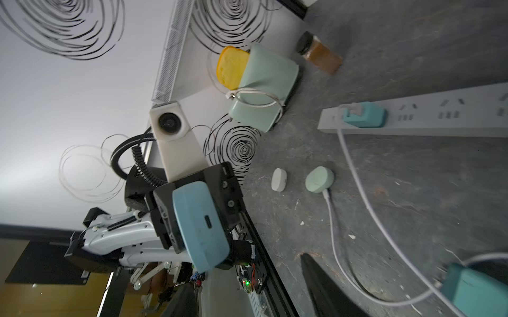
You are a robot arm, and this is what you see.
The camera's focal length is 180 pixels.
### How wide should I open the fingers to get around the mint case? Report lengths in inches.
Roughly 2.5 in.

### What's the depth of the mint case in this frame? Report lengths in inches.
Roughly 14.5 in.

